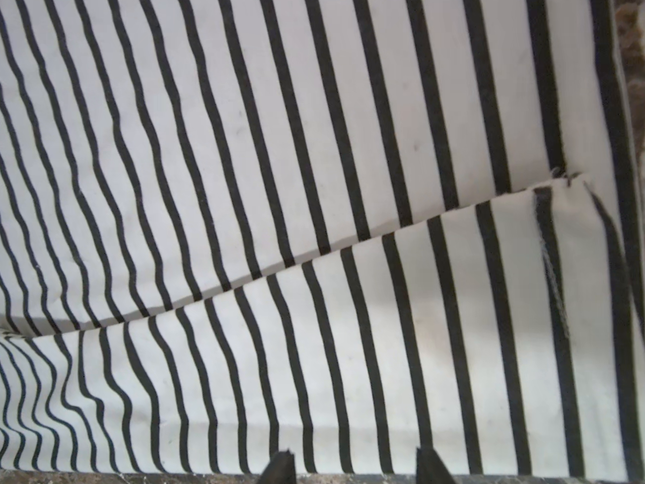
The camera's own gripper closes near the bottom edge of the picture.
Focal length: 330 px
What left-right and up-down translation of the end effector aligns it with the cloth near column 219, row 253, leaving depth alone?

0.067 m left, 0.026 m up

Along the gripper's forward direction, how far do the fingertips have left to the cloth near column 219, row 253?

0.086 m

